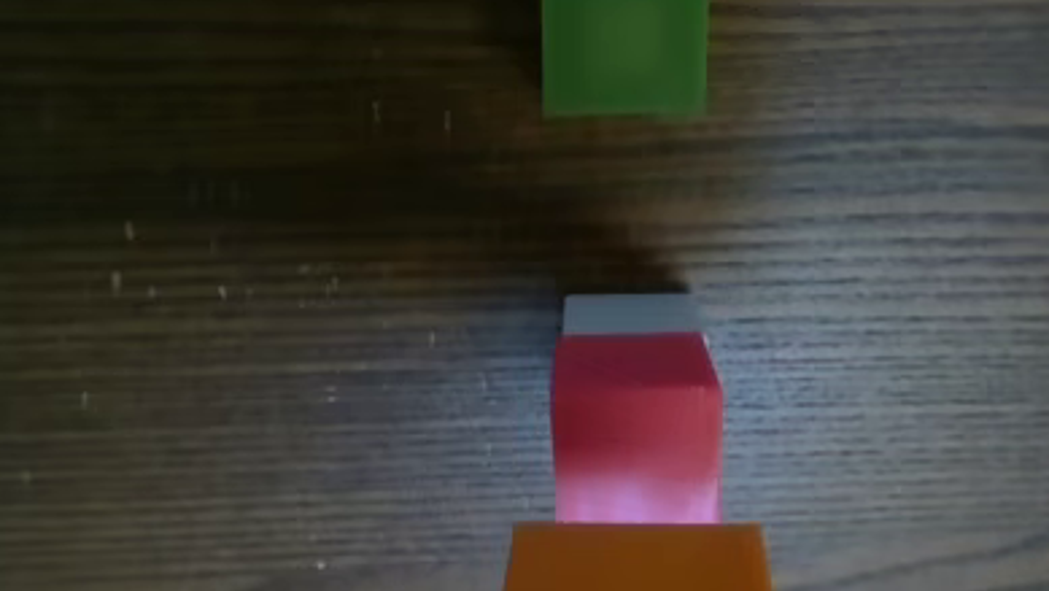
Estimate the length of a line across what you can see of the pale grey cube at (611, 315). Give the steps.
Physical size ≈ 2.5 cm
Endpoints: (564, 315), (697, 315)
Size in the image = 697 - 564 = 133 px
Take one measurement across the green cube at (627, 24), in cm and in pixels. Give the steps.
Physical size ≈ 2.5 cm
Endpoints: (543, 24), (707, 24)
Size in the image = 707 - 543 = 164 px
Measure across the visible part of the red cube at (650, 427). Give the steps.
Physical size ≈ 2.5 cm
Endpoints: (554, 427), (721, 427)
Size in the image = 721 - 554 = 167 px
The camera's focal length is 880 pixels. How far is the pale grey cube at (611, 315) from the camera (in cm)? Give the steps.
Depth = focal length · physical size / size in the image = 880 · 2.5 / 133 = 16.5 cm
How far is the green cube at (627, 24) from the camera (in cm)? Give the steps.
Depth = focal length · physical size / size in the image = 880 · 2.5 / 164 = 13.4 cm
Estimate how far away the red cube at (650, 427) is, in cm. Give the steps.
Depth = focal length · physical size / size in the image = 880 · 2.5 / 167 = 13.2 cm
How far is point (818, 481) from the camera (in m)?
0.19
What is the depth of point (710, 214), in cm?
17.0
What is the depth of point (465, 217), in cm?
16.8
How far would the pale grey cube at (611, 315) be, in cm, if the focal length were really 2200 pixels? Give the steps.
Depth = focal length · physical size / size in the image = 2200 · 2.5 / 133 = 41.4 cm
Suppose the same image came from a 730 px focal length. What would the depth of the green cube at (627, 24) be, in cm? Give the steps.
Depth = focal length · physical size / size in the image = 730 · 2.5 / 164 = 11.1 cm
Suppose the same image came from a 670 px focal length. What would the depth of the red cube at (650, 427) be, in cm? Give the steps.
Depth = focal length · physical size / size in the image = 670 · 2.5 / 167 = 10.0 cm
